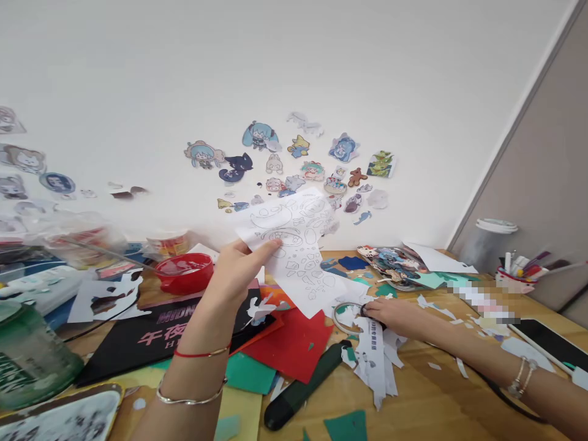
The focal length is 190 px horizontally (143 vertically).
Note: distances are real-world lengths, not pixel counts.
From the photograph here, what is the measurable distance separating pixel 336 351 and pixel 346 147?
0.60 meters

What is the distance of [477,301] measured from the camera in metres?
0.42

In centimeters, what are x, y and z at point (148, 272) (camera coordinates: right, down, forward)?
(-35.5, 17.1, 53.9)

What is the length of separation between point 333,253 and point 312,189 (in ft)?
1.47

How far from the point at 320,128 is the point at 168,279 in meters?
0.58

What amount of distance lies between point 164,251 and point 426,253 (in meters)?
0.79

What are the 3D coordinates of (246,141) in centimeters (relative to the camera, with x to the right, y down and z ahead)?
(-11.5, -26.4, 51.0)

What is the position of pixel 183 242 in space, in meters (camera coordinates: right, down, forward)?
(-0.299, 0.083, 0.585)

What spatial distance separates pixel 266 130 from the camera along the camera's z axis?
1.633 ft

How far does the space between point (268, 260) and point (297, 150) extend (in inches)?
16.14

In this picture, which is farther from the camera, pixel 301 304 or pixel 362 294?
pixel 362 294

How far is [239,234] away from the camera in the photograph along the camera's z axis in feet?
0.88

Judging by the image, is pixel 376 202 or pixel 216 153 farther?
pixel 376 202

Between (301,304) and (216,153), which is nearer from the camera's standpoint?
(301,304)

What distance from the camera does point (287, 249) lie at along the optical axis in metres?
0.28

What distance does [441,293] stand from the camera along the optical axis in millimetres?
467

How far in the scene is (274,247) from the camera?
0.865 feet

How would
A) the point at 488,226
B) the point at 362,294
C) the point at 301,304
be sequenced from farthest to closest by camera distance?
the point at 488,226
the point at 362,294
the point at 301,304

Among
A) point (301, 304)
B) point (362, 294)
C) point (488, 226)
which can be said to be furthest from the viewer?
point (488, 226)

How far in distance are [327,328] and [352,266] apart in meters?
0.28

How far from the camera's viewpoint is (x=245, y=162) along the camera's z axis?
0.54 m

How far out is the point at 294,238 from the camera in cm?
28.4

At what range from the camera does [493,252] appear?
1.713ft
